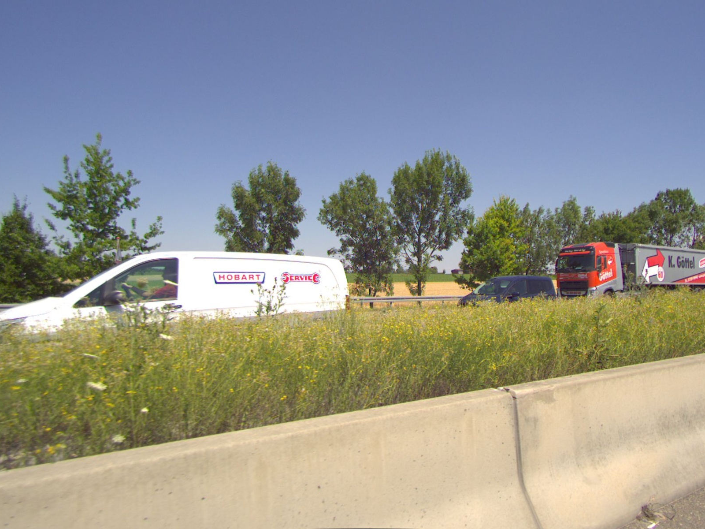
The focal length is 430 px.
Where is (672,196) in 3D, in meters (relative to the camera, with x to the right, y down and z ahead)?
(33.53, -6.81, 44.27)

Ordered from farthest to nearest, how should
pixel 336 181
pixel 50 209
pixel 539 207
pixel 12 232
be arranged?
pixel 539 207
pixel 336 181
pixel 50 209
pixel 12 232

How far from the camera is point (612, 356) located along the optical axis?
11.2 feet

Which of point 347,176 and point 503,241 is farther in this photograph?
point 503,241

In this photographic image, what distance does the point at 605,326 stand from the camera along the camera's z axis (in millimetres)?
3450

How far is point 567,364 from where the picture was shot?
11.1 ft

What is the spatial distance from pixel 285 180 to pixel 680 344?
2230 centimetres

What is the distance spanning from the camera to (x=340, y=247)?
30704 mm

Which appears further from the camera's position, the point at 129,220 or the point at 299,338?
the point at 129,220

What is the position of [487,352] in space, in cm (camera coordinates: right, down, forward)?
(100, 63, 317)

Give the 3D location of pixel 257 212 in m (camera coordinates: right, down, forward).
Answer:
(-5.57, -2.95, 25.84)

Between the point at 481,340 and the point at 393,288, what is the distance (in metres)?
4.97

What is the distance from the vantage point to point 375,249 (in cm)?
2858

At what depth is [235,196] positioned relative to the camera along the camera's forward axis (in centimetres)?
2447

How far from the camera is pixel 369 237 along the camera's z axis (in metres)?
27.4

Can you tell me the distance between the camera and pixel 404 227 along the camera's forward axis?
2977cm

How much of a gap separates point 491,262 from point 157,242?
2332 cm

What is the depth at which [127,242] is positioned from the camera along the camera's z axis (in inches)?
828

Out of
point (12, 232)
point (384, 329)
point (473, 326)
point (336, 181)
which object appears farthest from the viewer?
point (336, 181)

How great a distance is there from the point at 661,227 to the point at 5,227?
5263cm

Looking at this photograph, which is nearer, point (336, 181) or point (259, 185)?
point (259, 185)

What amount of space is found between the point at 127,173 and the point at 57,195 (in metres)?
3.09

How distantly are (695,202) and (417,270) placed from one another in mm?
37537
